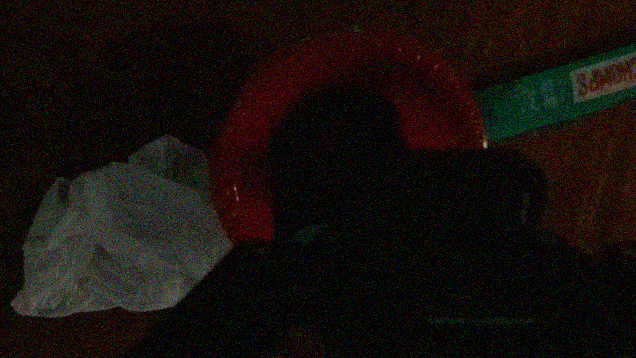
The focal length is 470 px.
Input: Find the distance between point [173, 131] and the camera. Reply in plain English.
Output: Along the camera's viewing axis, point [173, 131] is 28.7 cm out.
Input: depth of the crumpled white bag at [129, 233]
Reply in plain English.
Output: Along the camera's viewing axis, the crumpled white bag at [129, 233] is 28.6 cm out.
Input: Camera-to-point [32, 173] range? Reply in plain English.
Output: Point [32, 173] is at a depth of 28.8 cm.
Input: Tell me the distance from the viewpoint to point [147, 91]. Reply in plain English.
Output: The depth of point [147, 91] is 28.0 cm.
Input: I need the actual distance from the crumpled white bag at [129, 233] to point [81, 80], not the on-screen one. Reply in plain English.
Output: The distance of the crumpled white bag at [129, 233] from point [81, 80] is about 9.5 cm.
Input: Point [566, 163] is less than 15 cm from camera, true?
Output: no
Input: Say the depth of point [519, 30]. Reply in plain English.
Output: The camera's distance to point [519, 30] comes out to 28.0 cm.
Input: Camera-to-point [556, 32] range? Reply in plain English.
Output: The camera is separated from point [556, 32] by 28.1 cm.
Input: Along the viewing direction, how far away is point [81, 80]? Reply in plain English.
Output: Looking through the camera, point [81, 80] is about 27.7 cm away.
